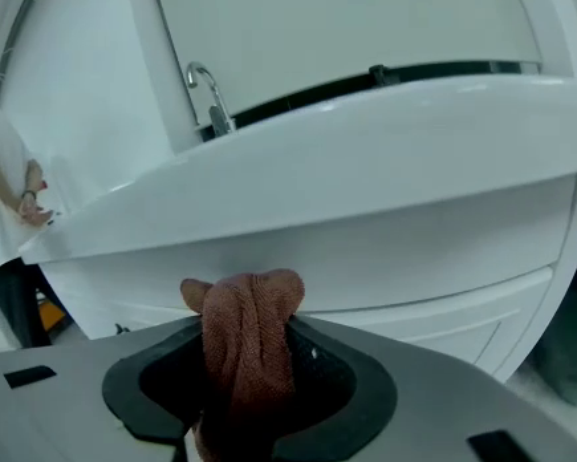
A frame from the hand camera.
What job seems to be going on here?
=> Someone seems to be using a gripper to wipe down a counter by a sink.
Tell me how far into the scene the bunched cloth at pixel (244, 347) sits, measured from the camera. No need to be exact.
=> 81mm.
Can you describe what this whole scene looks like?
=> A wide-angle, slightly distorted view looks up at a glossy white counter with a curved metal faucet and white cabinet fronts below. In the foreground, a gripper holds a brown cloth. Part of a person, with hands showing, is visible at the left edge.
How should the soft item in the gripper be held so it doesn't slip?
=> Pinch it firmly through several folds.
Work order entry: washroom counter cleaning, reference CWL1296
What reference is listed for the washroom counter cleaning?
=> CWL1296
